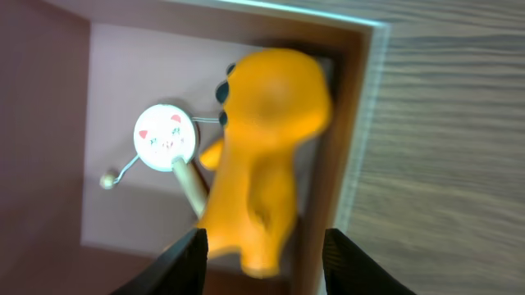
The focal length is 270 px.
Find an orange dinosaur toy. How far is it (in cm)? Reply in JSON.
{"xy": [272, 93], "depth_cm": 14.7}
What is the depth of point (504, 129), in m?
0.20
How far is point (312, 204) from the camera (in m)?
0.19
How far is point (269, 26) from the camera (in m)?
0.15
